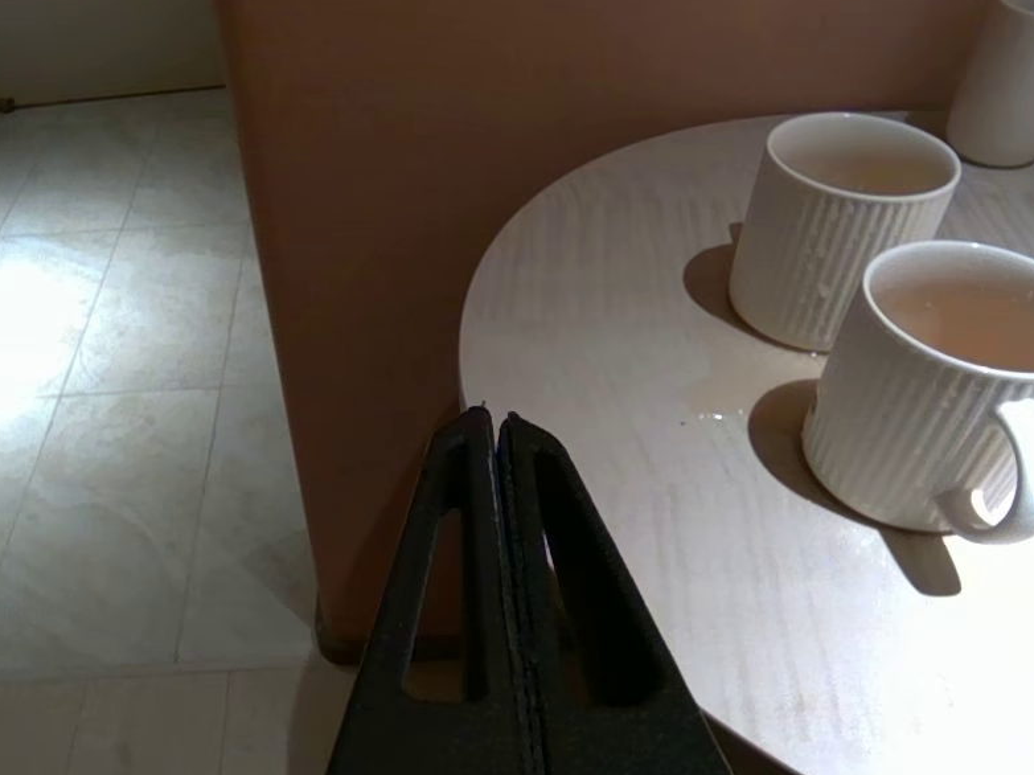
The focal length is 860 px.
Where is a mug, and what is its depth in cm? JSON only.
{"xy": [960, 385], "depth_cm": 31.9}
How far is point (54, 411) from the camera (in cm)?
171.6
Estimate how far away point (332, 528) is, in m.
1.068
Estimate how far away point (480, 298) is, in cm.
51.6
